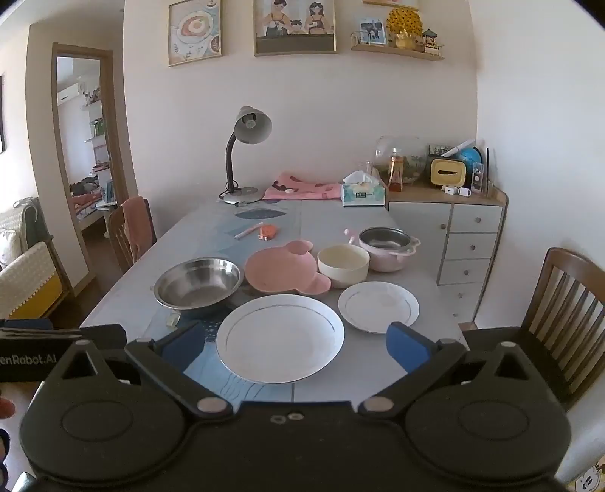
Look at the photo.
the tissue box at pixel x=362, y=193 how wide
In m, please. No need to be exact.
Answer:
0.09
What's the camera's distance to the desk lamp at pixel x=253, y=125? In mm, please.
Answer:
959
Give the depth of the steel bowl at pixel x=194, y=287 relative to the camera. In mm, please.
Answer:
591
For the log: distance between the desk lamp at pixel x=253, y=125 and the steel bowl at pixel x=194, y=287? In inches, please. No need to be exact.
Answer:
26
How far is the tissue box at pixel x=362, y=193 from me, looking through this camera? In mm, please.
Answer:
998
